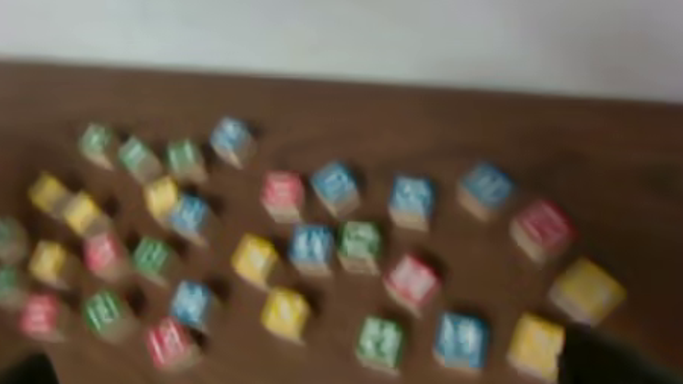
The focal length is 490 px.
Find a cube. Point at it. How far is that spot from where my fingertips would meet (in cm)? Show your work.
Where the fingertips would meet: at (293, 382), depth ≈ 9.5 cm
Cube: at (588, 293), depth ≈ 34.8 cm
Forward = object depth - fingertip depth = 34.8 - 9.5 = 25.3 cm
Right of the fingertips ≈ 20.9 cm
Down from the fingertips ≈ 3.1 cm
Total distance = √(forward² + right² + down²) = √(25.3² + 20.9² + 3.1²) = 33.0 cm
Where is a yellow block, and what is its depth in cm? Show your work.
Location: (533, 352)
Edge pixels: (529, 374), (547, 321)
Apparent size = √((547 - 529)² + (374 - 321)²) = 56 px
Real size ≈ 3.9 cm
Depth = focal length · real size / apparent size = 490 · 3.9 / 56 = 34.1 cm
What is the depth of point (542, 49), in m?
0.426
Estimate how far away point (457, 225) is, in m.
0.428
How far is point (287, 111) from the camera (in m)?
0.534
